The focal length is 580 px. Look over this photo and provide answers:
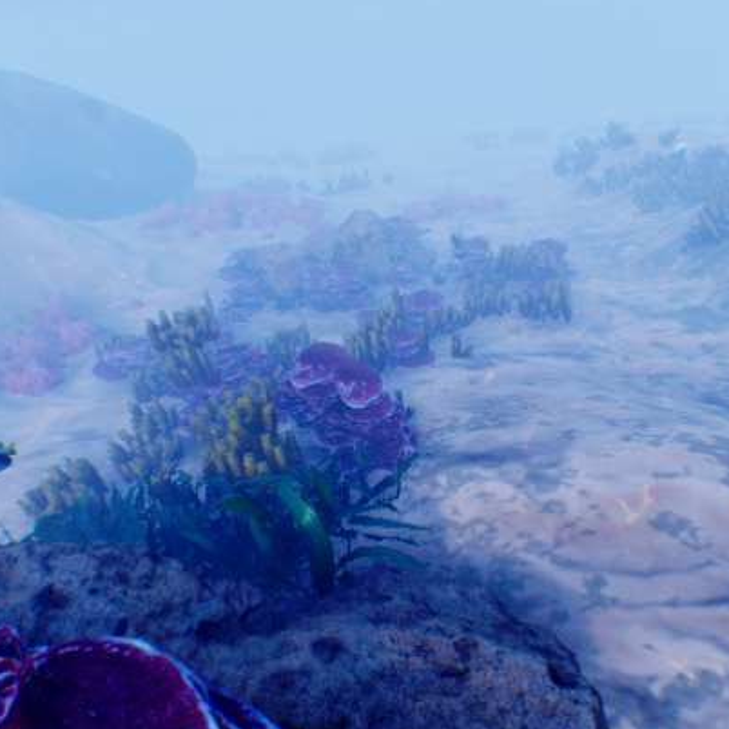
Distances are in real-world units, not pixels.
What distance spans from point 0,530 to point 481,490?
24.4 feet

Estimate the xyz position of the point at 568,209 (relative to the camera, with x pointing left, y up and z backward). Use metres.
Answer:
(-7.76, 5.71, -22.21)

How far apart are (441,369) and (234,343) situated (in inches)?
213

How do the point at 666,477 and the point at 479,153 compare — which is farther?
the point at 479,153

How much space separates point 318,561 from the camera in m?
4.27

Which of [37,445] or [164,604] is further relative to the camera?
[37,445]

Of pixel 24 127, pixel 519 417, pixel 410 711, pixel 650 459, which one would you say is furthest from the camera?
pixel 24 127

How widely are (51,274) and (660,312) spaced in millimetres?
16275

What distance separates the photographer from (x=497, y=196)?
953 inches

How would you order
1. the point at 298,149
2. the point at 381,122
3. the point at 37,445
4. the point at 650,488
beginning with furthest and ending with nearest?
the point at 381,122
the point at 298,149
the point at 37,445
the point at 650,488

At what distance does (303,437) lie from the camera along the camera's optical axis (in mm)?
8557

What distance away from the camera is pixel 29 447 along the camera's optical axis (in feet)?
37.2

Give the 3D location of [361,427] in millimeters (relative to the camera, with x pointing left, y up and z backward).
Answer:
(15, -856, -7579)

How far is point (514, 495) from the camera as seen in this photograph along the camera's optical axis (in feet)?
19.3

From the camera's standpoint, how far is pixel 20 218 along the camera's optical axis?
17786mm

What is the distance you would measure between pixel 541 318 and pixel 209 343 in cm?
756

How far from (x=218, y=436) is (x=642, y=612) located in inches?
233

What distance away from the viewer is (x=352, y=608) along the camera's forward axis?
156 inches

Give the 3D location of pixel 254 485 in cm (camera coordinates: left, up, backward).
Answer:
(115, -131, -613)

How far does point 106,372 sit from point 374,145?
127 feet

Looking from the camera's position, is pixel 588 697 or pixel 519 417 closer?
pixel 588 697

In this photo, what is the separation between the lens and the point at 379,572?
477cm

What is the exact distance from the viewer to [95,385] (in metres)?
13.5
